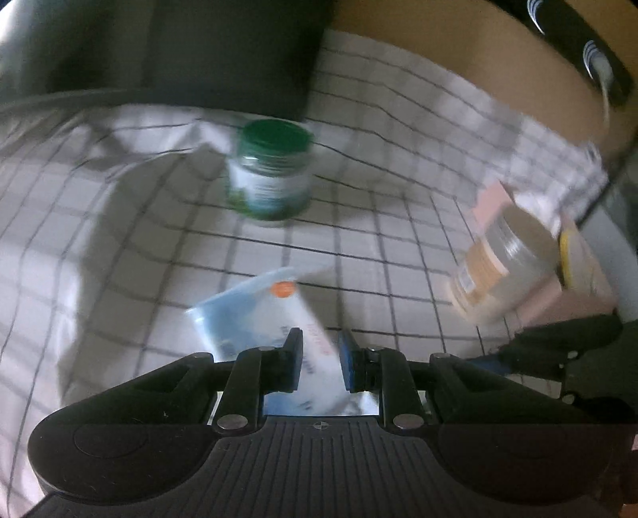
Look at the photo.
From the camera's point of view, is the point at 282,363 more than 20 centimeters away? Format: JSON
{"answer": false}
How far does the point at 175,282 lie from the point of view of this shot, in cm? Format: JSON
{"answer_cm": 21.4}
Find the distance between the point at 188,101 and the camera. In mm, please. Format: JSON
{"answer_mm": 233}
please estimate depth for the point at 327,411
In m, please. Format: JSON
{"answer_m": 0.174}
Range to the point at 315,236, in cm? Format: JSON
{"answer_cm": 28.2}
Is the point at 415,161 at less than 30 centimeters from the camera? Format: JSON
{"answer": false}
